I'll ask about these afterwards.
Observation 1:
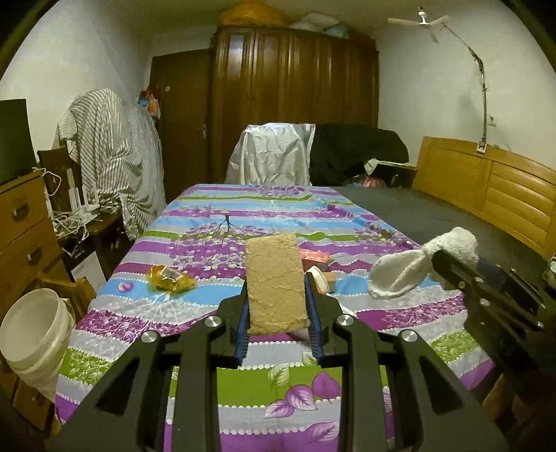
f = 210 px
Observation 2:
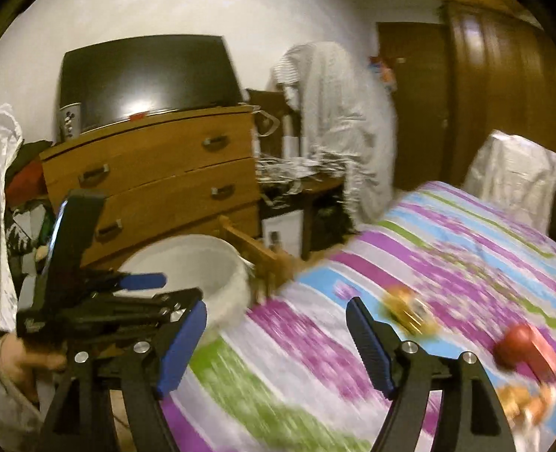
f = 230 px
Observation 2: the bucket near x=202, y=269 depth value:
474 mm
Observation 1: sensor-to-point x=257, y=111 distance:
1898 mm
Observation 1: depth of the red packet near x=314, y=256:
510 mm
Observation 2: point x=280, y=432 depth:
153 mm
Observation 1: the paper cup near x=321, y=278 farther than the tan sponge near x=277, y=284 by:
267 mm
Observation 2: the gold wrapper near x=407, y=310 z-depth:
269 mm
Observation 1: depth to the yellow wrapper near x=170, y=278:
376 mm
